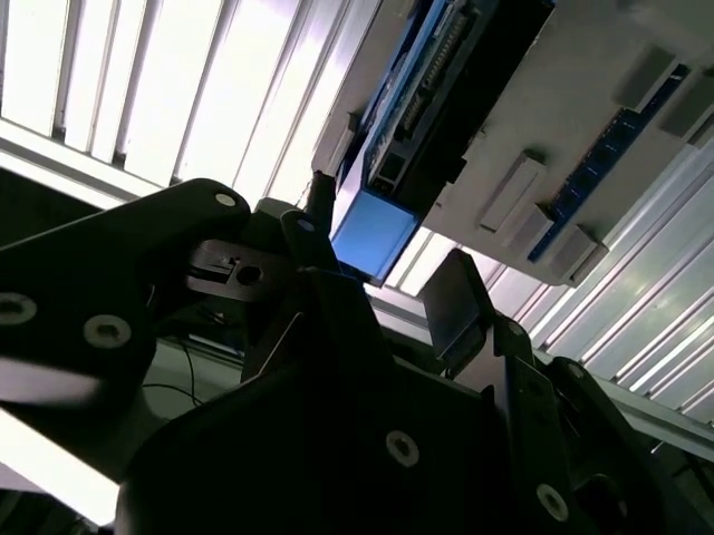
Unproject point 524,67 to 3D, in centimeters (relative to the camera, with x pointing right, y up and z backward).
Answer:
(9.8, 11.4, -25.3)

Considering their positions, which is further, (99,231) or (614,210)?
(614,210)

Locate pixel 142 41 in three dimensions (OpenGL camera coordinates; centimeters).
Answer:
(-12.6, 13.2, -25.9)

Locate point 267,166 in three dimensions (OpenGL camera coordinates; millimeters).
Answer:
(-59, 66, -296)

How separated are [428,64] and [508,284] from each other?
0.803 feet

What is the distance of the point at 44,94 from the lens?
275mm

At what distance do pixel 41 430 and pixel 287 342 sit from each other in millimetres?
44

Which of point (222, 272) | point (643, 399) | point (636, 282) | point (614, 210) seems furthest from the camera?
point (643, 399)

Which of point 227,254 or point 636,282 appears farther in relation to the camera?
point 636,282

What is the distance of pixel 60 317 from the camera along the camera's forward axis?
62 millimetres

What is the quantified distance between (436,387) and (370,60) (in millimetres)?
220

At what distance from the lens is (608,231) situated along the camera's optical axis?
0.305 metres

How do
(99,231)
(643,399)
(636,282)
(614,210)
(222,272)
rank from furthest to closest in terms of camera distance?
(643,399) > (636,282) > (614,210) > (222,272) > (99,231)

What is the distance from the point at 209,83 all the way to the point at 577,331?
332 mm

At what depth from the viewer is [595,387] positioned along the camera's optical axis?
0.358 feet

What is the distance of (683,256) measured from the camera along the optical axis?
0.322m

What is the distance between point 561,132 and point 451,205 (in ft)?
0.263

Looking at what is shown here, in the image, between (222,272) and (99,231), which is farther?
(222,272)

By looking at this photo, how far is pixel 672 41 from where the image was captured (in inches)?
5.03

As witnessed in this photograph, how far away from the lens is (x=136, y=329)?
6.5 centimetres

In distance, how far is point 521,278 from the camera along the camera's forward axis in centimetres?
33.6

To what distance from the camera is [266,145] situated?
28.9 cm

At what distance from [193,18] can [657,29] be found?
0.232 m
